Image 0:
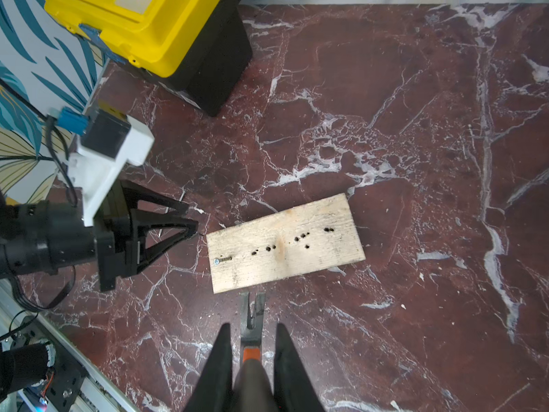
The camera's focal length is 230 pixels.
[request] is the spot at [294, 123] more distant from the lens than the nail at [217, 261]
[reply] yes
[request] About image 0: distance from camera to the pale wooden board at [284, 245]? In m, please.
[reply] 0.306 meters
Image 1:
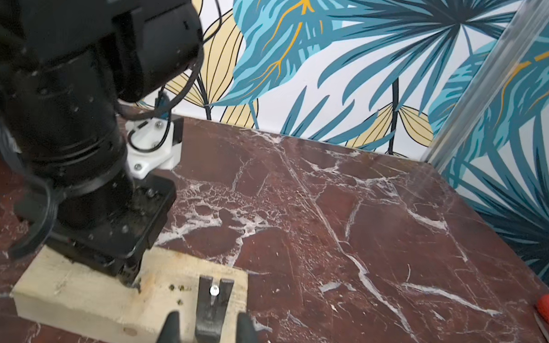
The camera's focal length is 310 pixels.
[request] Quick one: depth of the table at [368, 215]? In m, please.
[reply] 0.551 meters
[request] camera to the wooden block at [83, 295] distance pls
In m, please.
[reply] 0.242 meters
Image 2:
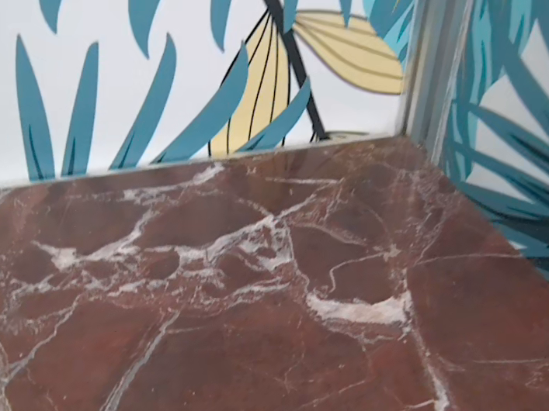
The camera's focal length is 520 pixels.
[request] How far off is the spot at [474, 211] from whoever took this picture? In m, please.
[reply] 0.401 meters
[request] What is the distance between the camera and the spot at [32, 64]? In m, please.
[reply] 0.421 meters
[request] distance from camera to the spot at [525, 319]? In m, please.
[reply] 0.312 meters
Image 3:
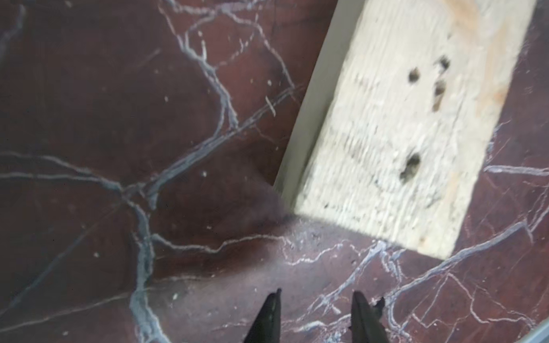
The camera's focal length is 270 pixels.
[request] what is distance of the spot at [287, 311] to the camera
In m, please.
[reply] 0.146 meters
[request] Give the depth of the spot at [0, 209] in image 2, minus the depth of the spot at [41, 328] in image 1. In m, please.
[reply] 0.150 meters
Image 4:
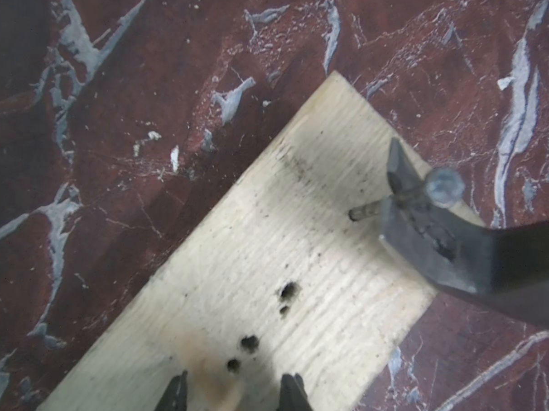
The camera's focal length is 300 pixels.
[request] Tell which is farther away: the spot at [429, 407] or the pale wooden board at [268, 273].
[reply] the spot at [429, 407]
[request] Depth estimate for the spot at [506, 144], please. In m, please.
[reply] 0.182 meters
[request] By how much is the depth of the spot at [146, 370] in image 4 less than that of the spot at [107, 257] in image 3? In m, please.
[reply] 0.036 meters
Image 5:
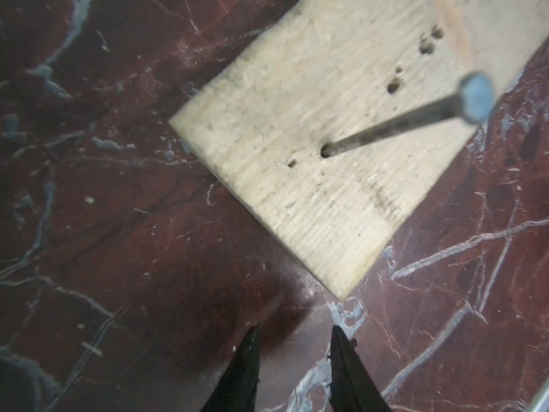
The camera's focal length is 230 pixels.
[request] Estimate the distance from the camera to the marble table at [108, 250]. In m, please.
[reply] 0.105 meters
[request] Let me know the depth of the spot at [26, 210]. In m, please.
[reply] 0.100 meters
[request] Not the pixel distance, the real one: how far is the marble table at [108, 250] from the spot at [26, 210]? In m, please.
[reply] 0.032 meters
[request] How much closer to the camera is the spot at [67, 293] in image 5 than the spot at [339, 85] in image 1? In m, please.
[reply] 0.585 meters
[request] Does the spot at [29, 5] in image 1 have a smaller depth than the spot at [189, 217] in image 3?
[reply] yes
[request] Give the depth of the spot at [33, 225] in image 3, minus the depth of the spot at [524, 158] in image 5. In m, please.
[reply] -0.023 meters
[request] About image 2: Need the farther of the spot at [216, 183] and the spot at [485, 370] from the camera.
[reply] the spot at [216, 183]
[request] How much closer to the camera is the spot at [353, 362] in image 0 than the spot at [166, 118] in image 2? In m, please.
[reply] 0.176 meters
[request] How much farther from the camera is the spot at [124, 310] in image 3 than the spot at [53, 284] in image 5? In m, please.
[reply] 0.029 meters
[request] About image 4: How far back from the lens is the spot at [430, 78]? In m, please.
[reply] 0.175 meters
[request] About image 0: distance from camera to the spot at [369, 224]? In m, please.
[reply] 0.326 meters
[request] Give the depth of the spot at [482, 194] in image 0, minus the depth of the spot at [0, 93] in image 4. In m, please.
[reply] 0.183 meters
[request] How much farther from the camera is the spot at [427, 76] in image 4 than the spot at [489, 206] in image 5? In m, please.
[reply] 0.037 meters
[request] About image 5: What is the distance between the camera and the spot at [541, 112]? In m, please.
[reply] 0.145 meters
